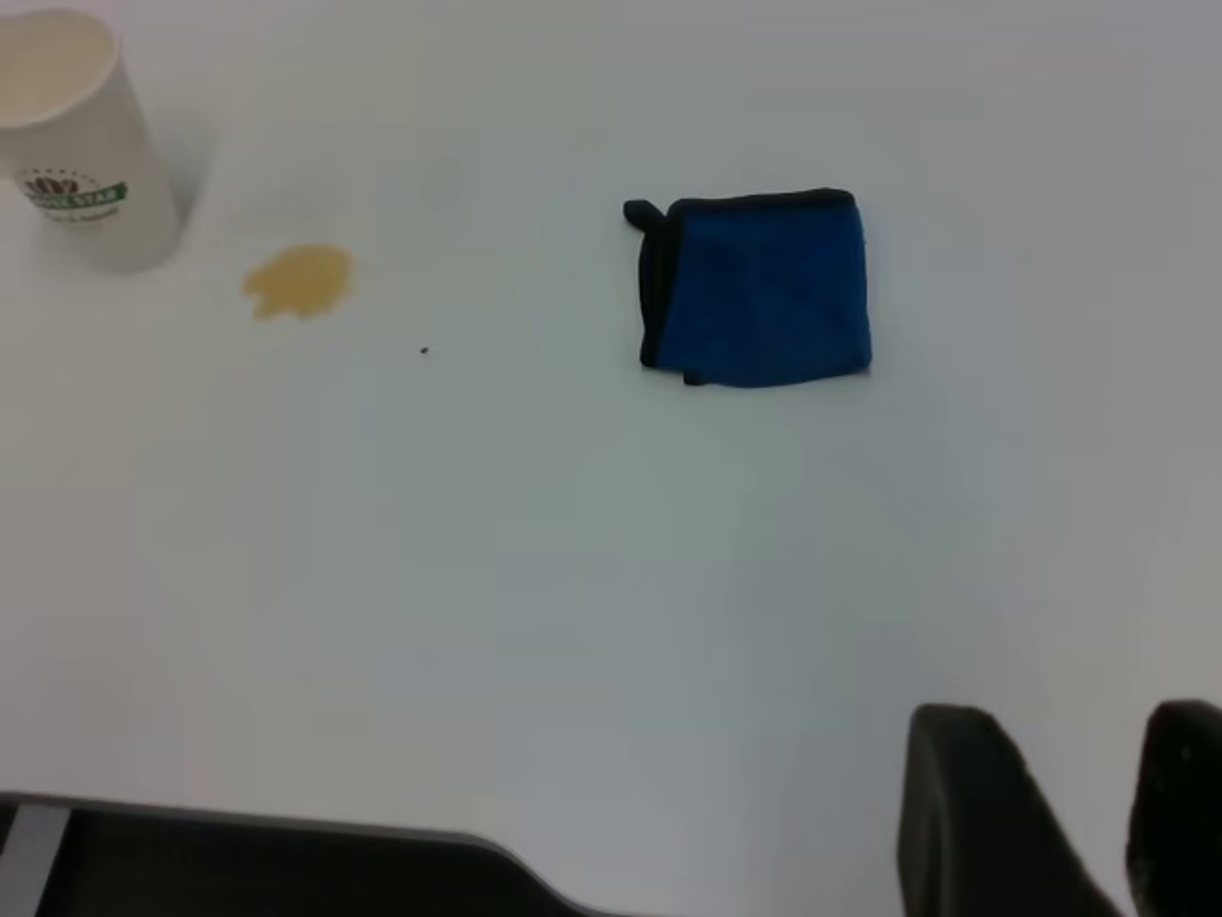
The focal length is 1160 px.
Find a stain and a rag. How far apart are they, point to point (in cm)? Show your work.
Stain: at (302, 283), depth ≈ 62.2 cm
Rag: at (758, 287), depth ≈ 58.7 cm
Difference in the image plane ≈ 23.9 cm
Depth difference = 62.2 - 58.7 = 3.5 cm
Straight-line distance = √(difference in the image plane² + depth difference²) = √(23.9² + 3.5²) = 24.2 cm
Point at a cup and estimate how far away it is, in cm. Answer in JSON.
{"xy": [75, 142], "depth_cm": 54.4}
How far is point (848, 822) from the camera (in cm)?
46.7
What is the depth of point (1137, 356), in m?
0.565
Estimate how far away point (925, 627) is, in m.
0.506
